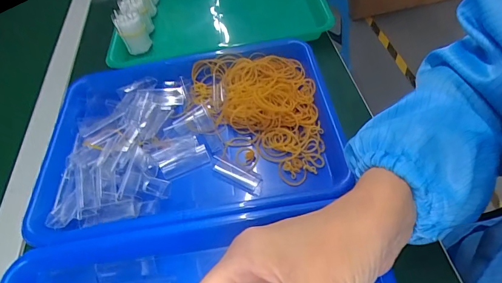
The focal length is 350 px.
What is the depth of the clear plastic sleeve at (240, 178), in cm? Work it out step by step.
Edges: (213, 159), (260, 188)
Actual size ≈ 5.8 cm
Size in the image = sqrt((260 - 213)^2 + (188 - 159)^2) = 55 px
Distance = focal length * actual size / size in the image = 350 * 5.8 / 55 = 36.9 cm
